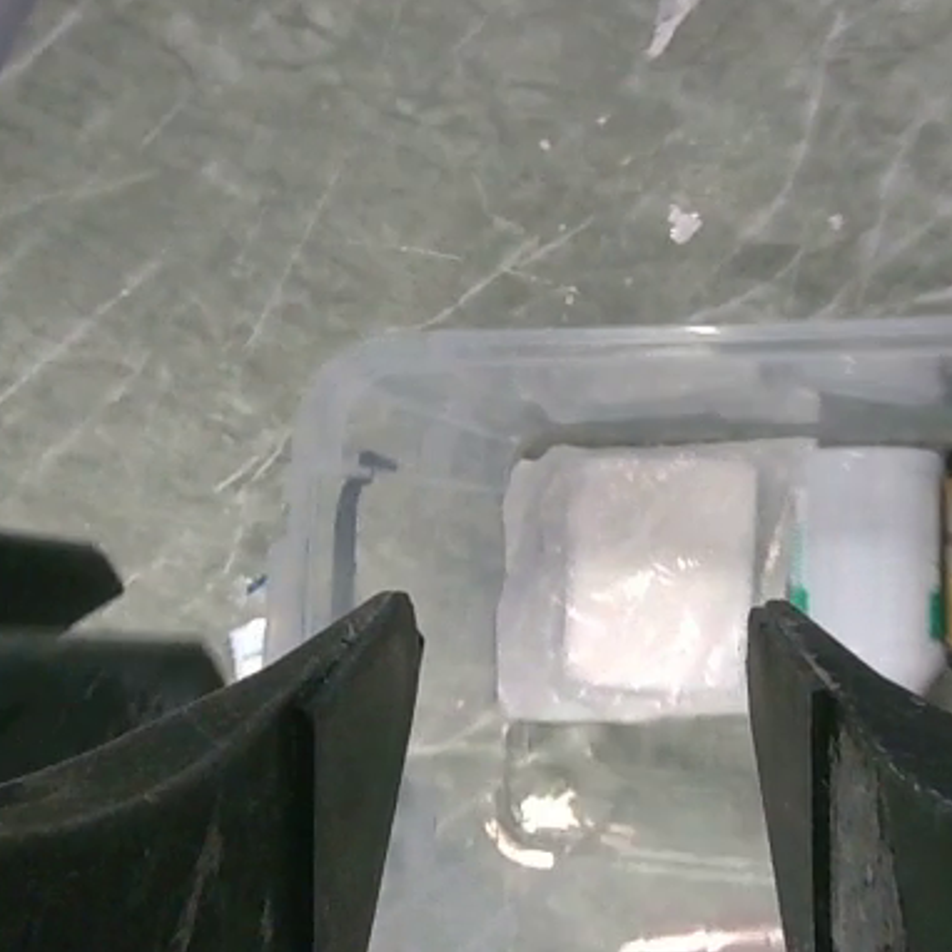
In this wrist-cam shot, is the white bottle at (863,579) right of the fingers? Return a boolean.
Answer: true
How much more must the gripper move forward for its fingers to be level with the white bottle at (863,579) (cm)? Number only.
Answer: 7.8
